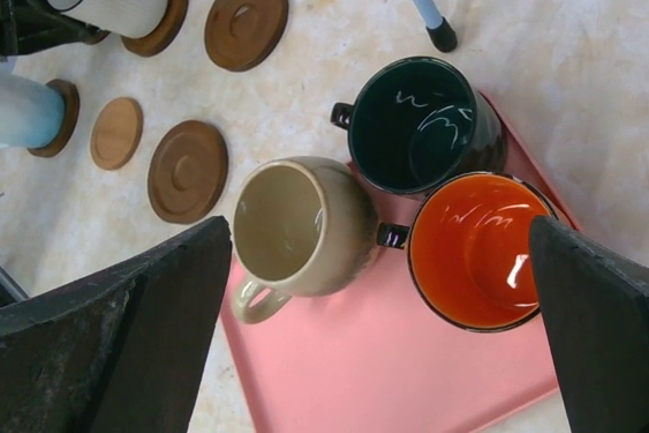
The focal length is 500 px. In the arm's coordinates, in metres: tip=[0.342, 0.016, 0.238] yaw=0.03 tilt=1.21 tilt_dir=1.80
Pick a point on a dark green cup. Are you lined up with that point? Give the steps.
Dark green cup: pixel (421, 121)
Where the gripper would land if lowered vertically: (533, 273)
Offset right in the image ≈ -0.073 m
Offset up in the image ≈ 0.114 m
Image right, in the arm's axes = (cos(yaw), sin(yaw)) = (cos(0.03), sin(0.03)) = (1.000, 0.030)
Image up, in the arm's axes = (-sin(yaw), cos(yaw)) = (-0.030, 1.000)
Move = offset right · image right + offset up · image up = -0.073 · (1.000, 0.030) + 0.114 · (-0.030, 1.000) = (-0.076, 0.112) m
Goal = tip + move = (0.342, 0.016) + (-0.076, 0.112) = (0.266, 0.128) m
Distance to move = √((-0.076)² + 0.112²) = 0.135 m
Lined up (within 0.02 m)? 0.135 ≥ 0.02, so no
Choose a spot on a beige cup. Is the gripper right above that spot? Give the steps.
Beige cup: pixel (304, 219)
Where the gripper would land if lowered vertically: (533, 273)
Offset right in the image ≈ -0.160 m
Offset up in the image ≈ 0.041 m
Image right, in the arm's axes = (cos(yaw), sin(yaw)) = (cos(0.03), sin(0.03)) = (1.000, 0.030)
Image up, in the arm's axes = (-sin(yaw), cos(yaw)) = (-0.030, 1.000)
Move = offset right · image right + offset up · image up = -0.160 · (1.000, 0.030) + 0.041 · (-0.030, 1.000) = (-0.161, 0.036) m
Goal = tip + move = (0.342, 0.016) + (-0.161, 0.036) = (0.181, 0.052) m
Distance to move = √((-0.161)² + 0.036²) = 0.165 m
Lined up (within 0.02 m)? 0.165 ≥ 0.02, so no
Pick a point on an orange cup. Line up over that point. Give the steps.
Orange cup: pixel (465, 239)
Where the gripper would land if lowered vertically: (533, 273)
Offset right in the image ≈ -0.038 m
Offset up in the image ≈ 0.022 m
Image right, in the arm's axes = (cos(yaw), sin(yaw)) = (cos(0.03), sin(0.03)) = (1.000, 0.030)
Image up, in the arm's axes = (-sin(yaw), cos(yaw)) = (-0.030, 1.000)
Move = offset right · image right + offset up · image up = -0.038 · (1.000, 0.030) + 0.022 · (-0.030, 1.000) = (-0.039, 0.021) m
Goal = tip + move = (0.342, 0.016) + (-0.039, 0.021) = (0.303, 0.037) m
Distance to move = √((-0.039)² + 0.021²) = 0.044 m
Lined up before moving (within 0.02 m)? 0.044 ≥ 0.02, so no
